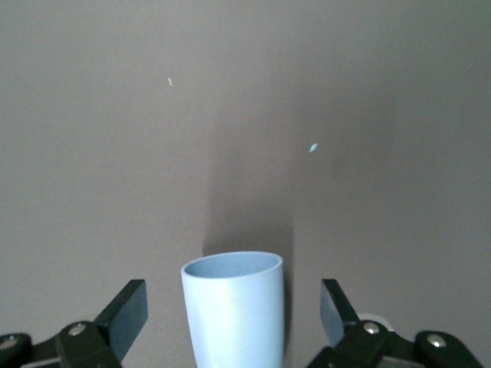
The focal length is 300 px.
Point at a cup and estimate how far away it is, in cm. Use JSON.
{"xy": [234, 289], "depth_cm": 20.3}
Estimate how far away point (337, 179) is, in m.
0.282
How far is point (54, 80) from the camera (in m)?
0.281
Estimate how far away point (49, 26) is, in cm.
28.7
